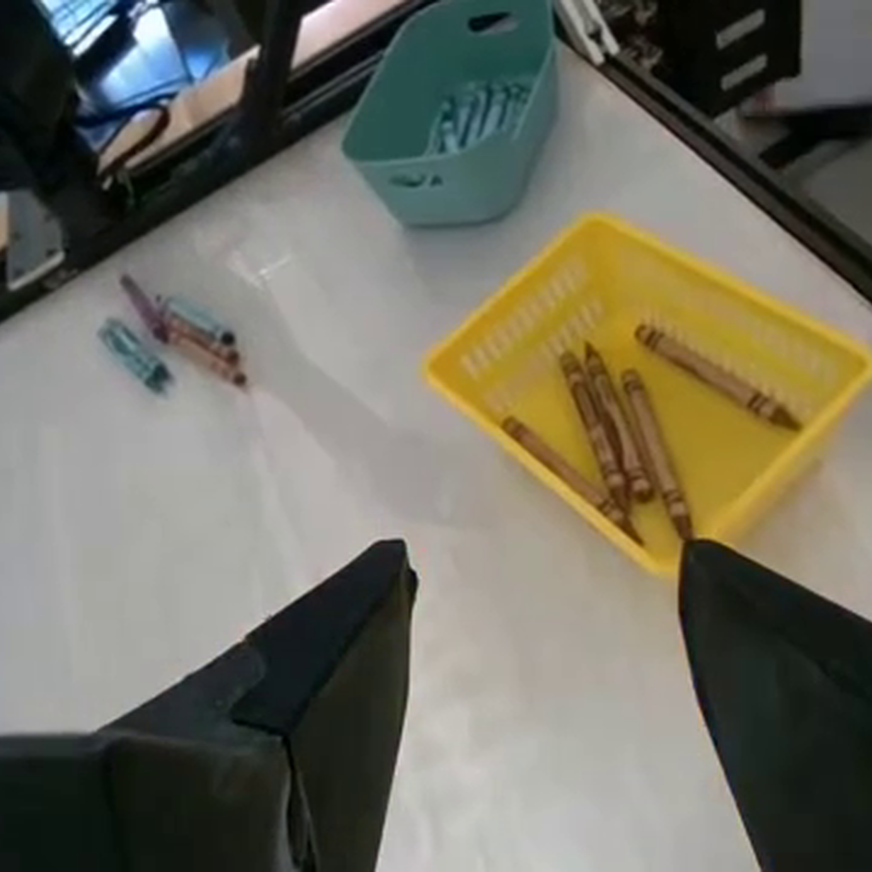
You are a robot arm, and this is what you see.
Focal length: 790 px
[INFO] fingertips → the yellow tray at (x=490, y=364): 261 millimeters
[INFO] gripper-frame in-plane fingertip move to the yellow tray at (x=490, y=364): 3 millimeters to the left; 35 millimeters down
